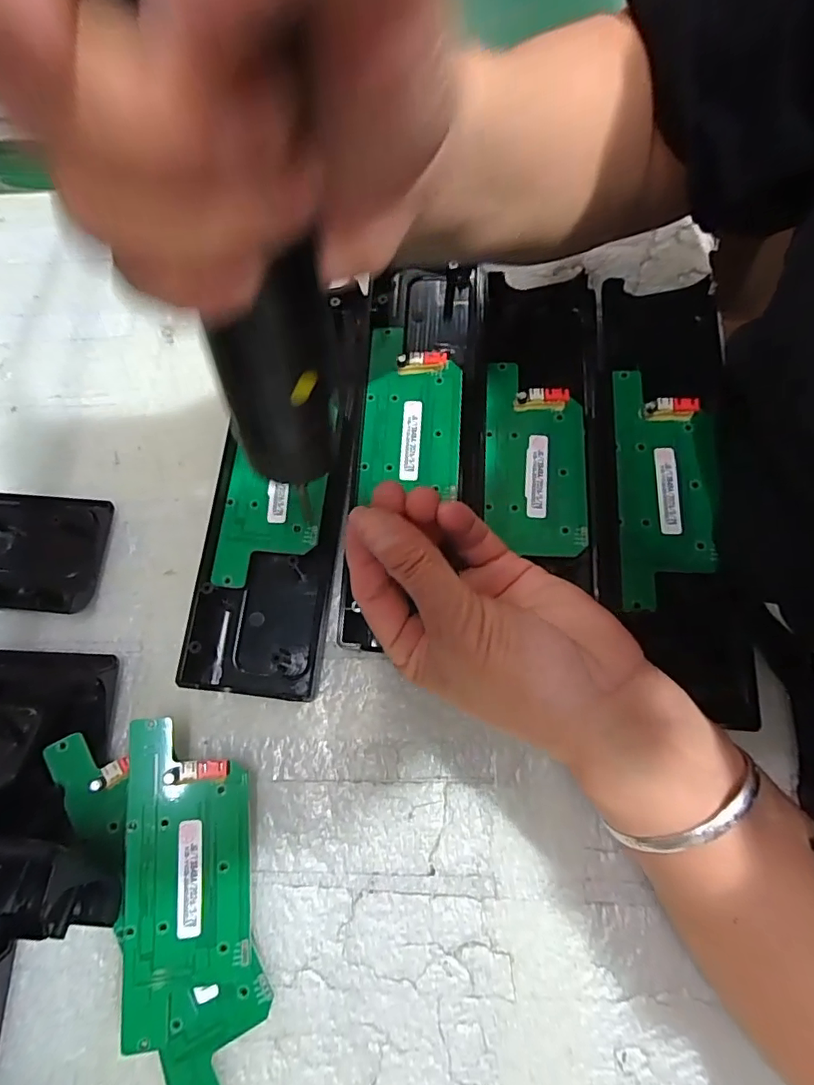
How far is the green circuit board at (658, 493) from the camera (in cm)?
27.0
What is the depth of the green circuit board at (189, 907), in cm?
23.5
